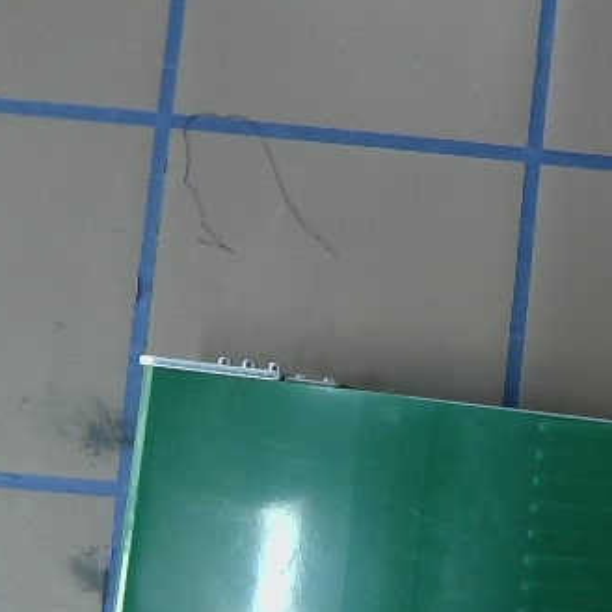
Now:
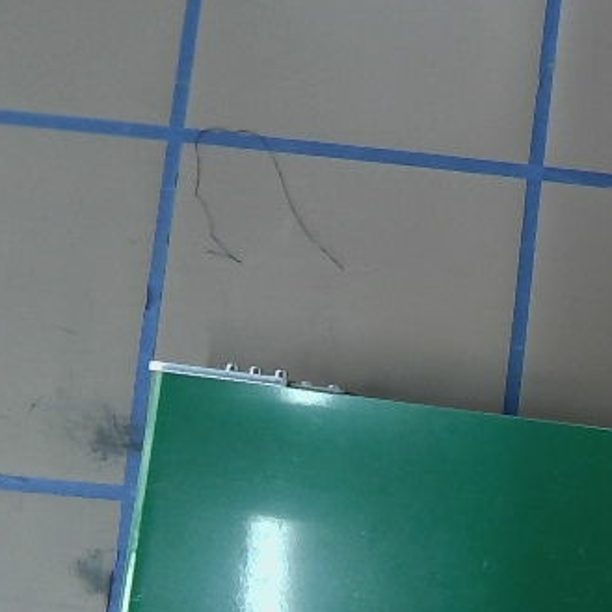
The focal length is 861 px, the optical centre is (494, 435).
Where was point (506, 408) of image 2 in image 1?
[506, 400]
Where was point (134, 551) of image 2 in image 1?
[128, 550]
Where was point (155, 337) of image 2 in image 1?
[146, 330]
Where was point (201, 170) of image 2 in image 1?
[191, 157]
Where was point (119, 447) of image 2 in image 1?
[112, 442]
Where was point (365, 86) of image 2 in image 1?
[358, 68]
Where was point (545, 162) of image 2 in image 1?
[545, 145]
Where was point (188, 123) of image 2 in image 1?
[177, 109]
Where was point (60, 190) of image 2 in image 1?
[47, 180]
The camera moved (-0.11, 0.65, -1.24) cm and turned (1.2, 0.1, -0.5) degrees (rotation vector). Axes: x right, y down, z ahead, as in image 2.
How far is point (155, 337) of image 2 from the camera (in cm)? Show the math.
Match in image 1: (146, 330)
Lens distortion: small
With the camera's turn undone = (146, 330) rotated by (-1.2, -0.1, 0.5) degrees = (146, 345)
Disparity in x = 146 - 155 = -9 px, too small to triangulate
Estimated depth: about 57.2 cm
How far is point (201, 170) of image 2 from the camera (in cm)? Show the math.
Match in image 1: (191, 157)
Lens distortion: small
With the camera's turn undone = (191, 157) rotated by (-1.2, -0.1, 0.5) degrees = (194, 174)
Disparity in x = 194 - 201 = -7 px, too small to triangulate
Estimated depth: about 57.7 cm
